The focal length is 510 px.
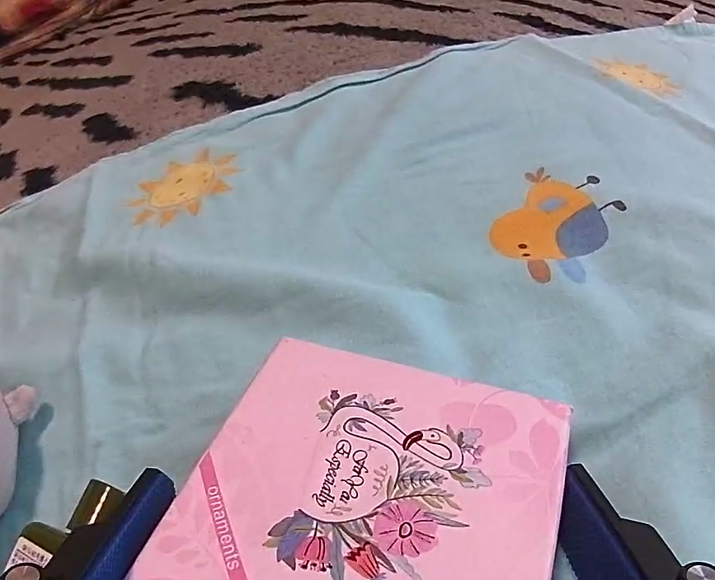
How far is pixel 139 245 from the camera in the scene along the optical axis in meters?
0.213

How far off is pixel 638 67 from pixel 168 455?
14.09 inches

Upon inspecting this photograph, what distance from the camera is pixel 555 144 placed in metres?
0.220

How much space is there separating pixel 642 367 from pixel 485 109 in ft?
0.562

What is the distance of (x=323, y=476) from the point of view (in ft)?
0.313

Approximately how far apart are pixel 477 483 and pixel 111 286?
17.2cm

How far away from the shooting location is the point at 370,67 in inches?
12.78

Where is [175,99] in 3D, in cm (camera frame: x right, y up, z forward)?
(-14.1, 15.2, 36.2)

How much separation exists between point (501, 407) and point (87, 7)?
4.229 ft

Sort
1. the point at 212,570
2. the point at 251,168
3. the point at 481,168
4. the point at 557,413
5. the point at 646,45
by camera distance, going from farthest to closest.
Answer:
the point at 646,45, the point at 251,168, the point at 481,168, the point at 557,413, the point at 212,570

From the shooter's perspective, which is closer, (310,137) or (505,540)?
(505,540)

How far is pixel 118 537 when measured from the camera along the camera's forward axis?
3.12 inches

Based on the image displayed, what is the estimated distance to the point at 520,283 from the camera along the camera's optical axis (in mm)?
162

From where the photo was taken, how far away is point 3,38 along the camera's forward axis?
0.910 meters

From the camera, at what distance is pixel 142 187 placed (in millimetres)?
258

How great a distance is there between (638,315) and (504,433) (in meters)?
0.075

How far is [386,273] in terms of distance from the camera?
175 millimetres

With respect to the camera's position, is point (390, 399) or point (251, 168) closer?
point (390, 399)

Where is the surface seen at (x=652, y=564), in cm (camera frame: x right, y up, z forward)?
(5.0, -4.5, 6.6)

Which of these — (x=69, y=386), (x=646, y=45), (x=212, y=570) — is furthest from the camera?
(x=646, y=45)

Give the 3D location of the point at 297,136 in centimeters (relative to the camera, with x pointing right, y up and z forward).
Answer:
(-3.2, 8.4, 26.7)

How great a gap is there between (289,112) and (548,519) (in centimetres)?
26.6

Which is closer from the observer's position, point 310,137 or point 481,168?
point 481,168
